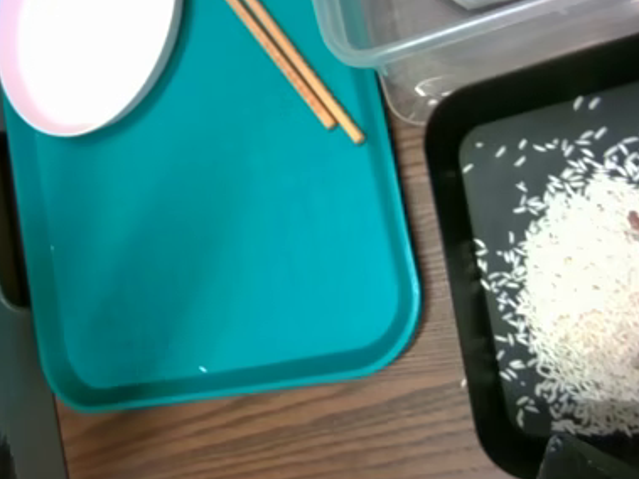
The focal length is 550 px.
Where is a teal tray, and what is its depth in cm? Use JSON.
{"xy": [221, 262], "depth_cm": 37.0}
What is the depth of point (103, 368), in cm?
42.1
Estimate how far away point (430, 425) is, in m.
0.31
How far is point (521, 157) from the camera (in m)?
0.28
